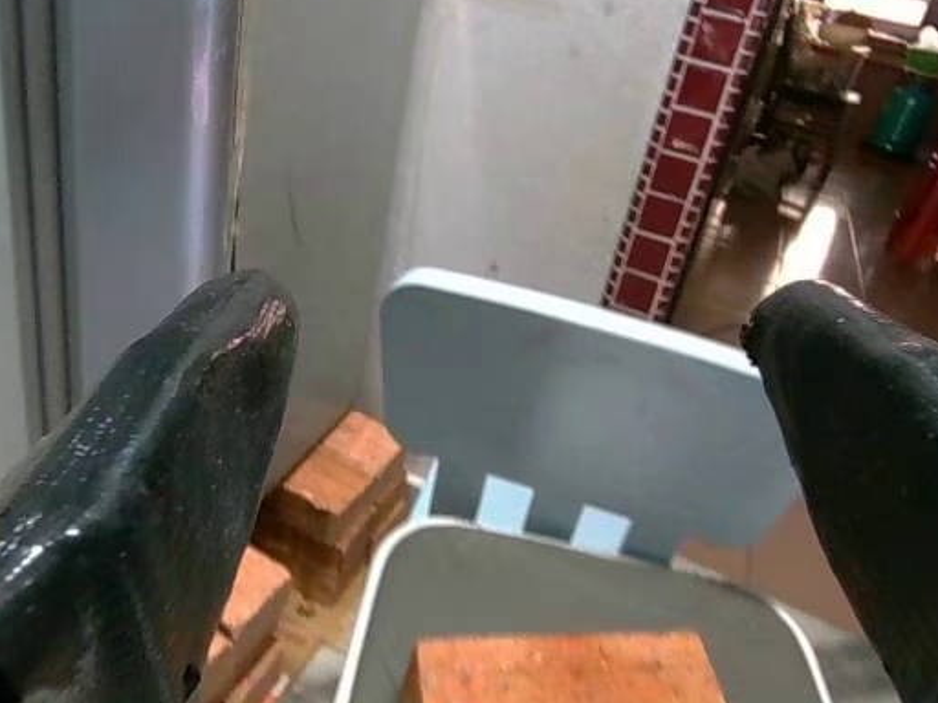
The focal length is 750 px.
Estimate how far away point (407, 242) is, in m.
1.018
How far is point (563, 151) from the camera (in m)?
0.890
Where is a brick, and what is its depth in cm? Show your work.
Pixel: (556, 680)
Opposite edges: (411, 675), (715, 675)
Apparent size = 715 - 411 = 304 px
Physical size ≈ 20.7 cm
Depth = focal length · physical size / apparent size = 750 · 20.7 / 304 = 51.1 cm
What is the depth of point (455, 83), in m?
0.916
